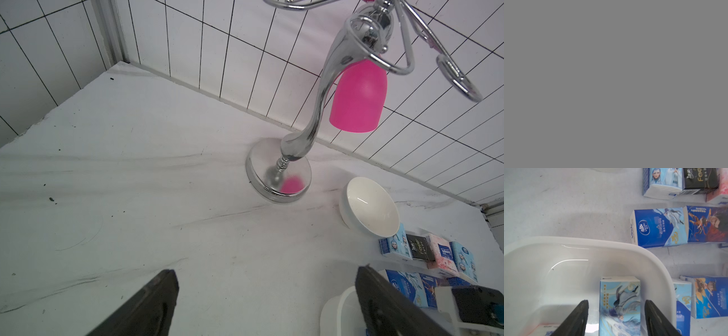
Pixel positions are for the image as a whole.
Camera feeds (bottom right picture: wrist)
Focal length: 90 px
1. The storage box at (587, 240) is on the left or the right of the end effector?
Left for the storage box at (587, 240).
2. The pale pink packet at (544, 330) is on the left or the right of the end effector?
Left for the pale pink packet at (544, 330).
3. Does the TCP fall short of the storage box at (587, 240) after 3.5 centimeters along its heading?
Nope
